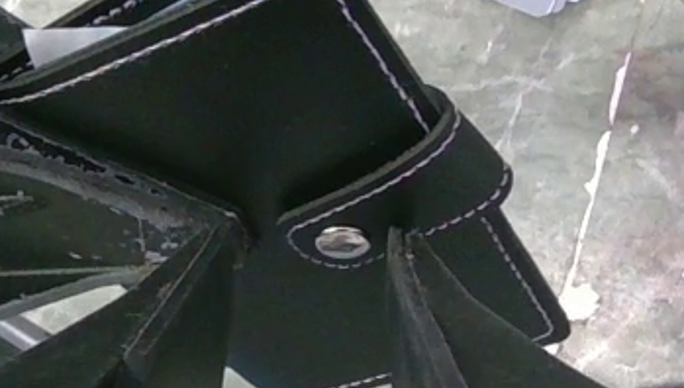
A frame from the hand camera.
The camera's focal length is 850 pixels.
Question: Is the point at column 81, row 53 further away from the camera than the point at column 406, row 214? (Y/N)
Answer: N

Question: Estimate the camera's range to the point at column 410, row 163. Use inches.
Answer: ~5.5 inches

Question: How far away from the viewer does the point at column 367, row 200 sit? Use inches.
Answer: ~5.8 inches

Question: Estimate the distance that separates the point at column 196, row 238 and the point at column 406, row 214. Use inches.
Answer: ~1.5 inches

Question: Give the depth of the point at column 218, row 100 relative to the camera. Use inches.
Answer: ~5.3 inches

